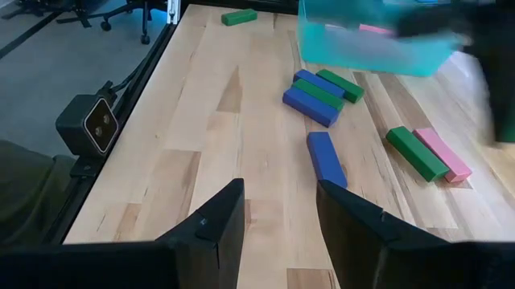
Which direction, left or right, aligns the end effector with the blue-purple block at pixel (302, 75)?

The answer is right.

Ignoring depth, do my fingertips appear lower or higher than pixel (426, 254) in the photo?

In the photo, the fingertips appear higher than pixel (426, 254).

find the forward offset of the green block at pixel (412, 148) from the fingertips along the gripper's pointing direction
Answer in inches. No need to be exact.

Approx. 8 inches.

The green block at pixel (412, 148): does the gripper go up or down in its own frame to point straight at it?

Go down.

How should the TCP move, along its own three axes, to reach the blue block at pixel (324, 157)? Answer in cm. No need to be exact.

Go 6 centimetres to the right, 6 centimetres down and 17 centimetres forward.

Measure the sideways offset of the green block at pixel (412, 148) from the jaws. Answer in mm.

Close to 167 millimetres to the right.

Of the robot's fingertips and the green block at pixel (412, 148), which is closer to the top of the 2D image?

The green block at pixel (412, 148) is nearer the top of the 2D image than the robot's fingertips.

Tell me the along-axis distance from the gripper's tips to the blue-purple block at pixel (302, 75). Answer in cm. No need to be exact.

Something like 30 centimetres.

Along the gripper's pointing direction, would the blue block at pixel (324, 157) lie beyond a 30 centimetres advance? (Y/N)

N

